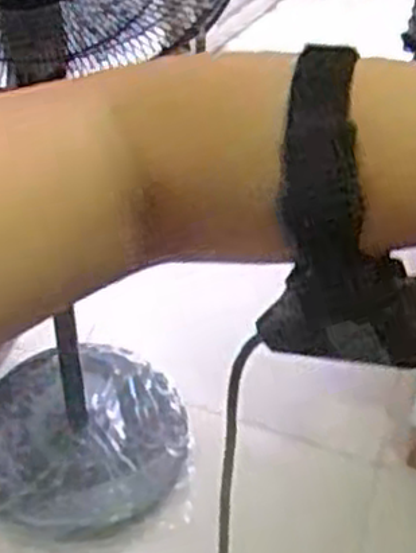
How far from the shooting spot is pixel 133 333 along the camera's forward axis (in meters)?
1.794

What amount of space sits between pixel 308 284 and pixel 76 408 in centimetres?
140.7

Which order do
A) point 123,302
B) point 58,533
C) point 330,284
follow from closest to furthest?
point 330,284 → point 58,533 → point 123,302

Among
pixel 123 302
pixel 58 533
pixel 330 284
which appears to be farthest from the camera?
pixel 123 302

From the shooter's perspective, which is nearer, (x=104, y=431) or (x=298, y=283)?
(x=298, y=283)

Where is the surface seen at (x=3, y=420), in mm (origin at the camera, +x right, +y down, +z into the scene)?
(-375, 261, 1700)

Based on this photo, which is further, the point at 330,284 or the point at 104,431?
the point at 104,431

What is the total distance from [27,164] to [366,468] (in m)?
1.434

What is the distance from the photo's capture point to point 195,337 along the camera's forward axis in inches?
70.06

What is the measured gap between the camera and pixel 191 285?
1.741m

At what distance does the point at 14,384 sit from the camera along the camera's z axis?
1744mm

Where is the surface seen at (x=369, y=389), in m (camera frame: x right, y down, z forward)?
(0.281, 0.194, 1.670)

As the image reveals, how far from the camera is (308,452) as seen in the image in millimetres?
1665

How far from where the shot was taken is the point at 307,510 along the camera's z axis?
162.1cm

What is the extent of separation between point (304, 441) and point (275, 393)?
0.316ft

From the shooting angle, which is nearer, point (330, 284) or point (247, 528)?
point (330, 284)

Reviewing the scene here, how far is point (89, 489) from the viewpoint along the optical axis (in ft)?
5.385

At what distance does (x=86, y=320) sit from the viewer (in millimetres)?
1801

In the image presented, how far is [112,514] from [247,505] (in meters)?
0.229

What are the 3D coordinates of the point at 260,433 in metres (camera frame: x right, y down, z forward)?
(0.090, 0.274, 1.679)

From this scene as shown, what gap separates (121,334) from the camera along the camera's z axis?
179.9 centimetres

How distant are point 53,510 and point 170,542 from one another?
0.688 ft

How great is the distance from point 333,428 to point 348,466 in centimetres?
6.6
